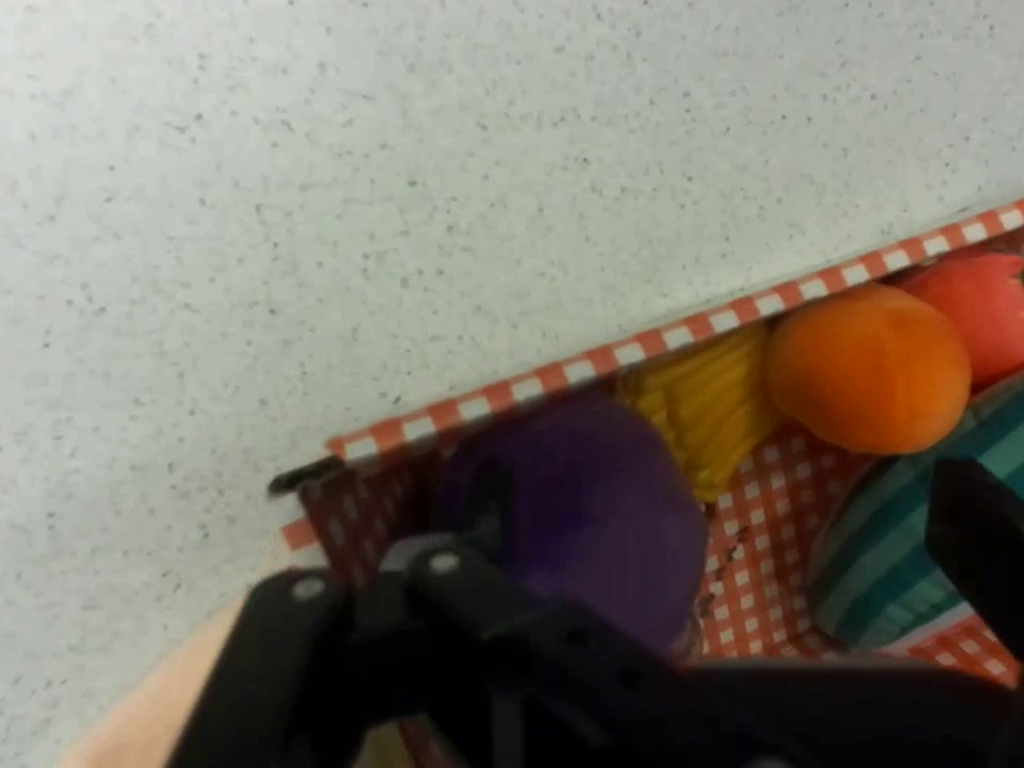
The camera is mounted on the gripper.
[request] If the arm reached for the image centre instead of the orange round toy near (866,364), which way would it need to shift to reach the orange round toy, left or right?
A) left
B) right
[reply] B)
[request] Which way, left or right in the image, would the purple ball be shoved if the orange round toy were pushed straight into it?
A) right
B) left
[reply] B)
